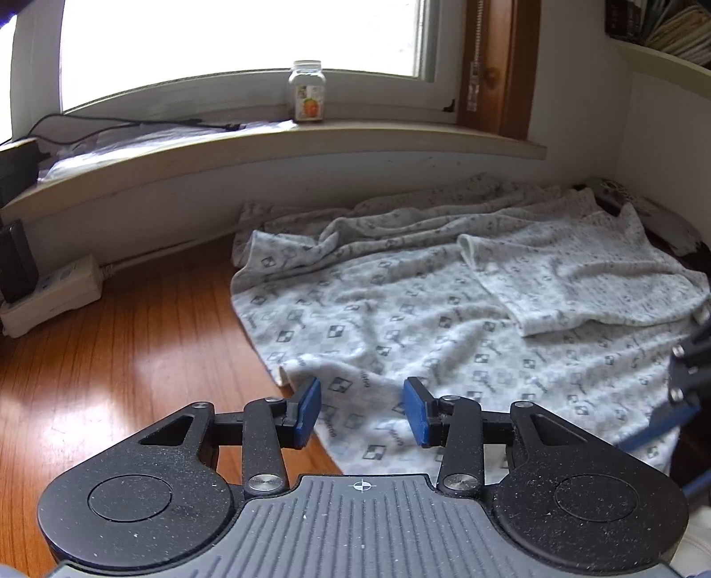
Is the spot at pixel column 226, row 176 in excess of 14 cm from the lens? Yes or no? yes
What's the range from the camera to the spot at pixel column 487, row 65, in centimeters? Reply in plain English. In this image, the depth of the spot at pixel column 487, row 65 is roughly 43 cm.
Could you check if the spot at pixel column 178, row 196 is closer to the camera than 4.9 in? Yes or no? no
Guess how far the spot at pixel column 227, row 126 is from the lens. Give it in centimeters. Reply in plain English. From where the picture was taken, the spot at pixel column 227, row 126 is about 30 cm away.
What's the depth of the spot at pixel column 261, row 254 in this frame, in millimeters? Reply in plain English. From where the picture was taken, the spot at pixel column 261, row 254 is about 236 mm away.
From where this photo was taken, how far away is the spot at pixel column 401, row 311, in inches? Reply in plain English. The range from the camera to the spot at pixel column 401, row 311 is 10 in.
